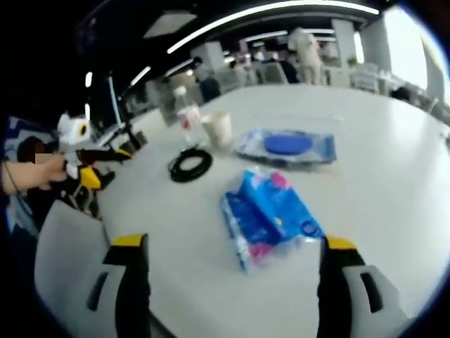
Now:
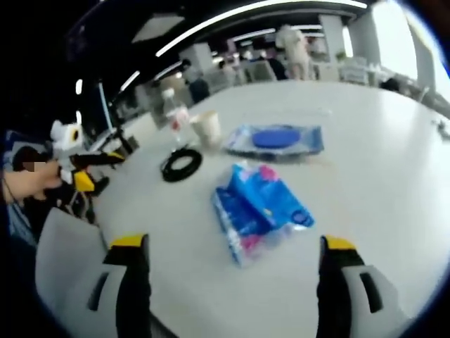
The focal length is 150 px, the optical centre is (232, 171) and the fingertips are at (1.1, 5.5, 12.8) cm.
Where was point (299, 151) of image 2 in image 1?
[312, 160]
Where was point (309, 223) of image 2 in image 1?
[318, 234]
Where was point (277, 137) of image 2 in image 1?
[289, 143]
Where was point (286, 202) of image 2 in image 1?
[296, 211]
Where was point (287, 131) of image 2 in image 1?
[299, 137]
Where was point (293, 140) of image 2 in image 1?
[305, 147]
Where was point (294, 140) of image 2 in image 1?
[306, 147]
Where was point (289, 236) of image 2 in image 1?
[298, 248]
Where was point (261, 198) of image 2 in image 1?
[272, 205]
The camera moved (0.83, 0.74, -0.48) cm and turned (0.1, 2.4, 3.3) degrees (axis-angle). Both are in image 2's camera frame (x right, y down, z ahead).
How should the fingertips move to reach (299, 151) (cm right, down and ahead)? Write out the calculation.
Same point in image 1: (312, 160)
Lens distortion: small
Without the rotation = (312, 160) rotated by (-0.1, -2.4, -3.3) degrees = (303, 156)
Shift in y = 156 - 151 = 5 px, too small to triangulate
Depth by eye ~ 23.9 cm
Right of the camera ~ 11.7 cm
Down from the camera ~ -3.4 cm
From the fingertips = (right, down, depth) - fingertips = (11.7, -3.4, 23.9) - (1.1, 5.5, 12.8) = (10.6, -8.9, 11.1) cm
Is that point where the fingertips would close? no
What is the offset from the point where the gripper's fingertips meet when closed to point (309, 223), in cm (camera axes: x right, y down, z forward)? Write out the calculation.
Same point in image 1: (318, 234)
Lens distortion: too large to triangulate
Depth by eye ~ 15.0 cm
Right of the camera ~ 9.0 cm
Down from the camera ~ 6.1 cm
From the fingertips = (right, down, depth) - fingertips = (9.0, 6.1, 15.0) - (1.1, 5.5, 12.8) = (7.9, 0.6, 2.2) cm
Is that point where the fingertips would close? no
